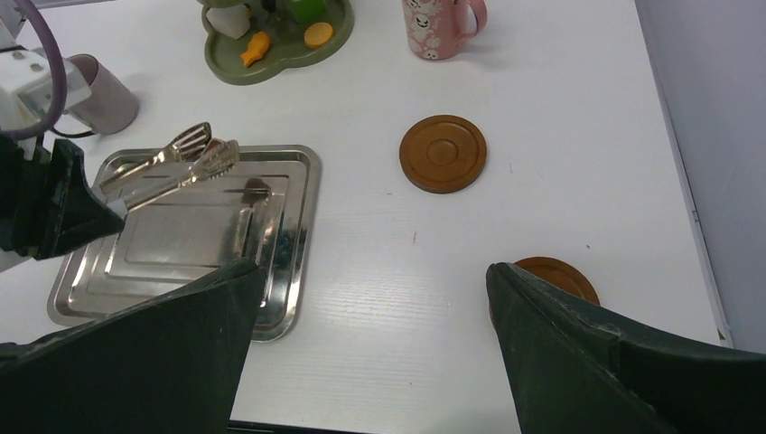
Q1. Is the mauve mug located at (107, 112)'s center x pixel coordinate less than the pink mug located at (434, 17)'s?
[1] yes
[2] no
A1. 1

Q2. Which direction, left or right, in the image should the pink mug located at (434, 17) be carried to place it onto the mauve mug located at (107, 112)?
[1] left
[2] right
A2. 1

